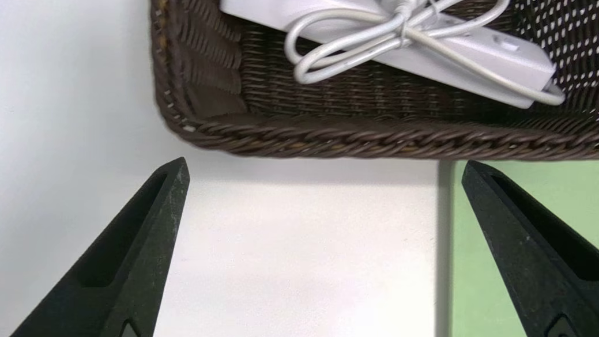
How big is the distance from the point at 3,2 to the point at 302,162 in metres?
0.300

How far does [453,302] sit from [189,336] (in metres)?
0.214

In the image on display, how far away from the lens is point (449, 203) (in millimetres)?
307

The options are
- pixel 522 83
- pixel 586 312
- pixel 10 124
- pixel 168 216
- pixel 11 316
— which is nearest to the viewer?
pixel 586 312

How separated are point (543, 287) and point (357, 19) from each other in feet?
0.704

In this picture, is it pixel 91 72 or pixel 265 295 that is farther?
pixel 91 72

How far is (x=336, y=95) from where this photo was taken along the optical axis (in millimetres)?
310

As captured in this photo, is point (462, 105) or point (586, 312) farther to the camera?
point (462, 105)

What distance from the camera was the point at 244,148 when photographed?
0.698 ft

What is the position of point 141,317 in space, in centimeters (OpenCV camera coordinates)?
(-3.5, 3.3, 8.1)

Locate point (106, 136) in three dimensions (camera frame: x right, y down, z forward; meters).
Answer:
(-0.164, -0.027, 0.315)

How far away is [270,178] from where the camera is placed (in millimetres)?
310

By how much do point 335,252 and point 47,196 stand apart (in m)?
0.245

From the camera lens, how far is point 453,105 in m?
0.304

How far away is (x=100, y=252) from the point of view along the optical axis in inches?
3.21

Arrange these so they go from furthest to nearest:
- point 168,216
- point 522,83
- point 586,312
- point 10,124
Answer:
point 10,124 > point 522,83 > point 168,216 > point 586,312

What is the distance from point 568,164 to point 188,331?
0.343 metres

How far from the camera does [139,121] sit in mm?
316

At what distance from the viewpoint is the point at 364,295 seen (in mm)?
297

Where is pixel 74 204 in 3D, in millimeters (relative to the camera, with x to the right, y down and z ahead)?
(-187, 30, 306)

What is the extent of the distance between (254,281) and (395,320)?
0.388 ft

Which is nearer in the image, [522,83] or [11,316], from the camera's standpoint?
[522,83]

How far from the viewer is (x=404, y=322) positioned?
29.4 cm
